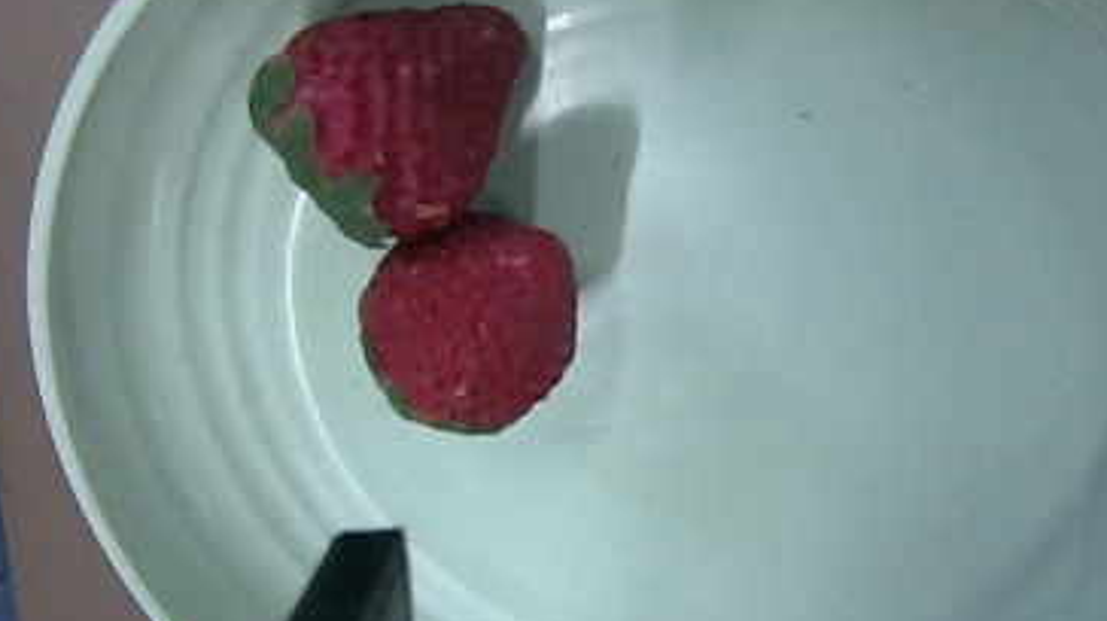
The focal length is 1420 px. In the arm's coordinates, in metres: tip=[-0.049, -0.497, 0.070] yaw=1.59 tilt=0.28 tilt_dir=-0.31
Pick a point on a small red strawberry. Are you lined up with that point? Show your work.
Small red strawberry: at (472, 302)
Going straight down, the gripper lands at: (829, 293)
Gap right in the picture ≈ -0.049 m
Gap up in the picture ≈ 0.007 m
Picture right, in the arm's axes = (cos(yaw), sin(yaw)) = (cos(1.59), sin(1.59)) = (-0.019, 1.000)
Picture up, in the arm's axes = (-sin(yaw), cos(yaw)) = (-1.000, -0.019)
Move = gap right * picture right + gap up * picture up = -0.049 * (-0.019, 1.000) + 0.007 * (-1.000, -0.019) = (-0.006, -0.049) m
Target = tip + move = (-0.049, -0.497) + (-0.006, -0.049) = (-0.055, -0.546) m
Distance to move = sqrt((-0.006)^2 + (-0.049)^2) = 0.049 m
Lined up (within 0.02 m)? 0.049 >= 0.02, so no
